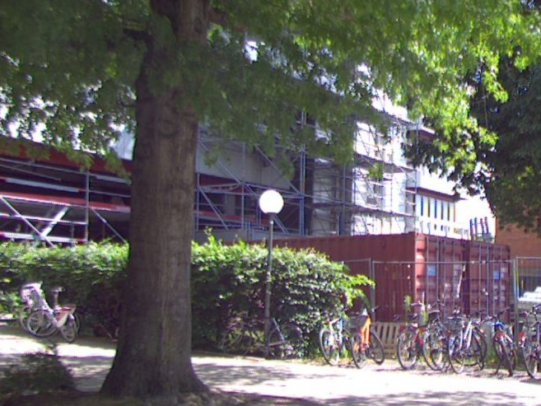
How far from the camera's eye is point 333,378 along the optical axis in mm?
12188

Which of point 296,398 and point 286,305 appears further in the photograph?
point 286,305

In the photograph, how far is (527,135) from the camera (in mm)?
25231

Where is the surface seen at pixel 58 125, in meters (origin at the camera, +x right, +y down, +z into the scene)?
(-2.61, -0.90, 10.90)

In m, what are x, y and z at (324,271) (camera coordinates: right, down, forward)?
(1.10, 1.34, 16.58)

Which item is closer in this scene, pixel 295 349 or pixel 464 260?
pixel 295 349

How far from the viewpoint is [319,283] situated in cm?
1630

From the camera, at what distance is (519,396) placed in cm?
1027

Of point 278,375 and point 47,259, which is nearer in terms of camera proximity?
point 278,375

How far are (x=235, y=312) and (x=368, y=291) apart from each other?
2.95 metres

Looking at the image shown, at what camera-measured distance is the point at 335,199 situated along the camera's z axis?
3608 centimetres

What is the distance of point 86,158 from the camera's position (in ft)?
41.0

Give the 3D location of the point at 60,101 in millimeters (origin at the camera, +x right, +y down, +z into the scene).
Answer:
(-2353, -1087, 9994)

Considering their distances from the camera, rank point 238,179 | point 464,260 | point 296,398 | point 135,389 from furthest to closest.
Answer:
point 238,179 → point 464,260 → point 296,398 → point 135,389

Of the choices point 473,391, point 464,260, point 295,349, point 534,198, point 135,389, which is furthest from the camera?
point 534,198

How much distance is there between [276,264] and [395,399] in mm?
6608

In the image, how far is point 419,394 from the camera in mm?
10338

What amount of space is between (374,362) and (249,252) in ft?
11.1

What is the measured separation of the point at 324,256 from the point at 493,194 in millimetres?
13960

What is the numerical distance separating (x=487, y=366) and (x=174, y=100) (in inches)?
387

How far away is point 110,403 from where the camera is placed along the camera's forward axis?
7321mm

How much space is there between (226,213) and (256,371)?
19708mm

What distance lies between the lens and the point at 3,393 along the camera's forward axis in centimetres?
807
